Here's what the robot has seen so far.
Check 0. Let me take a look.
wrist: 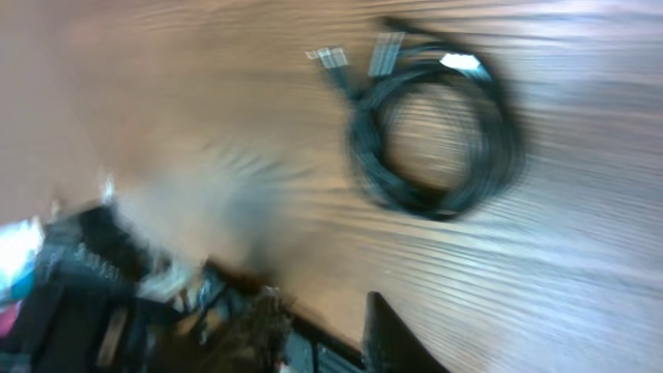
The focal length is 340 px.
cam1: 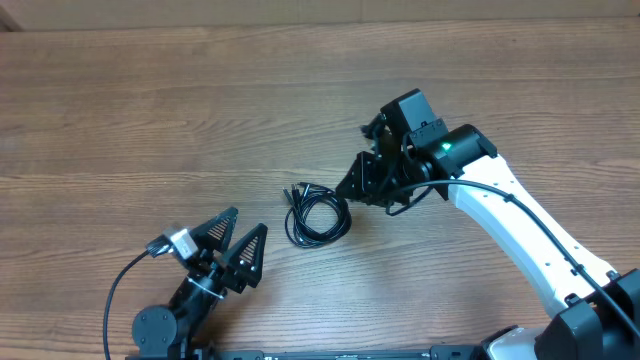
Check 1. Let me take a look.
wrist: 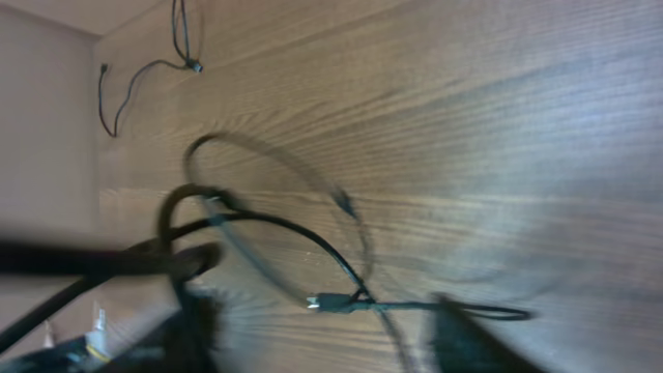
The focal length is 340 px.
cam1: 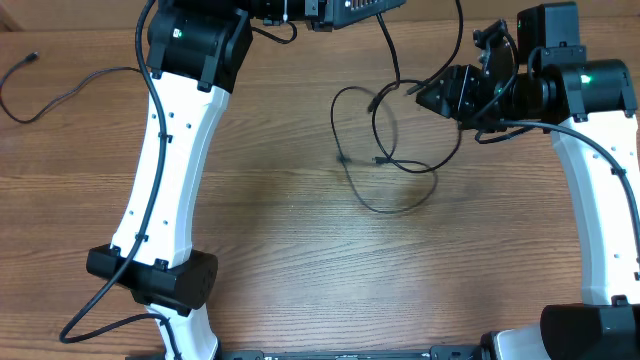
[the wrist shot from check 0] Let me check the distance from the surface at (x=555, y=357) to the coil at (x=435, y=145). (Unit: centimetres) Approximately 17.2 cm.
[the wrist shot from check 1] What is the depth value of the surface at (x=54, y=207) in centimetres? Approximately 80.5 cm.
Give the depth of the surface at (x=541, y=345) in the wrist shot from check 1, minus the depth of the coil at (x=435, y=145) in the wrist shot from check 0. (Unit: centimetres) 6.7 cm.
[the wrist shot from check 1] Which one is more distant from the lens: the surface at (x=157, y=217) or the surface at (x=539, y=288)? The surface at (x=157, y=217).
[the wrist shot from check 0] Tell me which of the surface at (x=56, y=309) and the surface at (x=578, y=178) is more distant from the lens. The surface at (x=56, y=309).
